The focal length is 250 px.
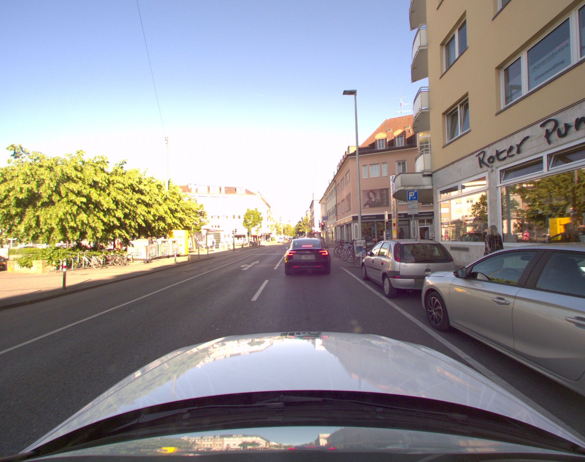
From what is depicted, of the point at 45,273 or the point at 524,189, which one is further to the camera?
the point at 524,189

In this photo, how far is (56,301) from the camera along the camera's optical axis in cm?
739

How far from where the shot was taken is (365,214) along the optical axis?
100 ft

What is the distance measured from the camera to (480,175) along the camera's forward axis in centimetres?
926

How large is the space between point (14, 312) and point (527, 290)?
396 inches

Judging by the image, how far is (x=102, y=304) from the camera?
21.5ft

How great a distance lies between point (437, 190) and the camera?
12119 mm

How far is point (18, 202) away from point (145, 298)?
1238 cm

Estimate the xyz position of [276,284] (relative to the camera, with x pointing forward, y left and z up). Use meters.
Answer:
(8.21, 0.48, -1.70)

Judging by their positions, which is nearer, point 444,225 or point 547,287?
point 547,287

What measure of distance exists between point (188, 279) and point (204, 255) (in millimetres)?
15322

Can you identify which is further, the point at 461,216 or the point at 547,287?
the point at 461,216

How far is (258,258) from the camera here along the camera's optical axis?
18.9 metres

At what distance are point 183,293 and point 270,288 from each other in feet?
8.07

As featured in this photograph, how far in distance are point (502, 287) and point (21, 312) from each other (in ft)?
31.9

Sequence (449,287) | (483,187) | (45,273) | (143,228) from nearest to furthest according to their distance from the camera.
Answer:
(449,287)
(483,187)
(45,273)
(143,228)

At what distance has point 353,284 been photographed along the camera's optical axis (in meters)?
7.84

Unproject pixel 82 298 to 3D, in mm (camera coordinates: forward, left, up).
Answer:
(7592, 6150, -1964)

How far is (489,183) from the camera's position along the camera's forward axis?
8.78m

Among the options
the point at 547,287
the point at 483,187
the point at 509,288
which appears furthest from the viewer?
the point at 483,187

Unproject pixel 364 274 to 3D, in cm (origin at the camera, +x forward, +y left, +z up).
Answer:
(860, -247, -148)

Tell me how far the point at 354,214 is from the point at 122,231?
2337cm

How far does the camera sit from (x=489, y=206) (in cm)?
876
